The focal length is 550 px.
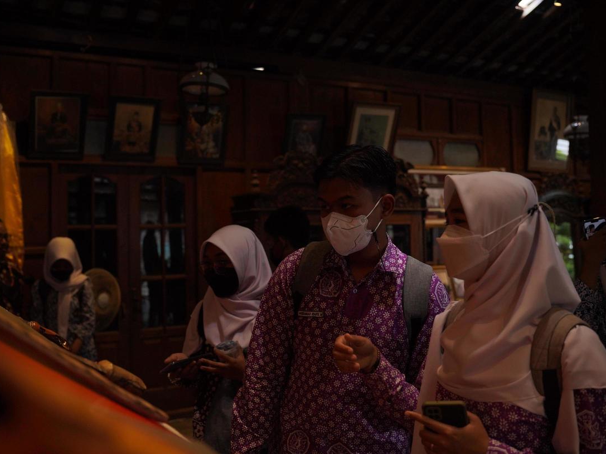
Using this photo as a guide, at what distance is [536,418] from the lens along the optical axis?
1336mm

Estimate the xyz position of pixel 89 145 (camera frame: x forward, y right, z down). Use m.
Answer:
(6.48, -2.55, -0.97)

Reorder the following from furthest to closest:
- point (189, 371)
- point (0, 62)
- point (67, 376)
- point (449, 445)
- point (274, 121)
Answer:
point (274, 121) → point (0, 62) → point (189, 371) → point (449, 445) → point (67, 376)

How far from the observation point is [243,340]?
9.05 ft

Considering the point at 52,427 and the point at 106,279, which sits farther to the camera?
the point at 106,279

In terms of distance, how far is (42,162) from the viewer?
6201 mm

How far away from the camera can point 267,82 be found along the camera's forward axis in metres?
7.47

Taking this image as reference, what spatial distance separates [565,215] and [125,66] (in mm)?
6622

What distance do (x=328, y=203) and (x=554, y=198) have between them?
723cm

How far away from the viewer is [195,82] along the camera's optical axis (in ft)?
18.1

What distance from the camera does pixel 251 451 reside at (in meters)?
1.89

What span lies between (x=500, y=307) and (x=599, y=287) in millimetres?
1501

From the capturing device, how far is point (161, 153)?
6.87m

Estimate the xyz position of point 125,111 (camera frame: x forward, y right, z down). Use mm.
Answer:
(6442, -2113, -1377)

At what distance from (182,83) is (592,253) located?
4302 millimetres

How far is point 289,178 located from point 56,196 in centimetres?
270

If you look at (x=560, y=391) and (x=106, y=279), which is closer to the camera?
(x=560, y=391)

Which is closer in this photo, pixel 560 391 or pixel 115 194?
pixel 560 391

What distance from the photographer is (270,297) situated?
202cm

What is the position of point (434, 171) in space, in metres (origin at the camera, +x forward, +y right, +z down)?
(8.56, 2.03, -0.86)

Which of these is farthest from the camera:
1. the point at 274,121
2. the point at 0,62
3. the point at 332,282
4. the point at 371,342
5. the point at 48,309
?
the point at 274,121

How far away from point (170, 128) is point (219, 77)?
152 cm

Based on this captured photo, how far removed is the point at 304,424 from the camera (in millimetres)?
1843
